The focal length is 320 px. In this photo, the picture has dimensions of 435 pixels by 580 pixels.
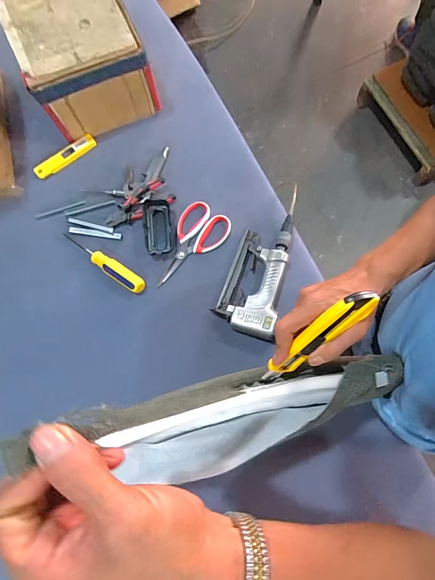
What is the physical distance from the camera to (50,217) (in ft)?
2.347

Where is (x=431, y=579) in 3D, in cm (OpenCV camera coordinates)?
(15.2, 20.6, 17.3)

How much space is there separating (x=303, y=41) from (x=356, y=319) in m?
2.058

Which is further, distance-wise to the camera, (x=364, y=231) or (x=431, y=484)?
(x=364, y=231)

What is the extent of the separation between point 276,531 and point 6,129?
2.925 feet

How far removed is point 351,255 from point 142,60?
1.105 meters

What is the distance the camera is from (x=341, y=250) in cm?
143.3

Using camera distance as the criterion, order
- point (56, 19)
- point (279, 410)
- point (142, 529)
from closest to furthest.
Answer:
point (142, 529) → point (279, 410) → point (56, 19)

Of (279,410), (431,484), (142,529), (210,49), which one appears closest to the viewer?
(142,529)

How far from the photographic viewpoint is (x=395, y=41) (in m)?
1.724

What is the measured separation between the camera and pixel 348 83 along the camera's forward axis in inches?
69.68

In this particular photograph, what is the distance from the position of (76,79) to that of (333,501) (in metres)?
0.878

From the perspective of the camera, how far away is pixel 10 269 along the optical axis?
0.688 meters

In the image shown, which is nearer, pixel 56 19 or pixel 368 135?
pixel 56 19

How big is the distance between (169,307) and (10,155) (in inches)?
17.80

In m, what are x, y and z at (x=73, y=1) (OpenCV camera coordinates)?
(-0.244, -0.502, 0.709)

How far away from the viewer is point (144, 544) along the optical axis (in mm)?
136

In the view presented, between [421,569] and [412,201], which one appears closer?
[421,569]

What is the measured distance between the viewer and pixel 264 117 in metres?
1.716

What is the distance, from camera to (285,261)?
2.003 ft

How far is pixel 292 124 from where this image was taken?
1.667 m

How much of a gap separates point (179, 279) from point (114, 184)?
0.815 feet

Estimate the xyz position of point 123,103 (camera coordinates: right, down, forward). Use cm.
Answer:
(-17.2, -35.5, 74.0)
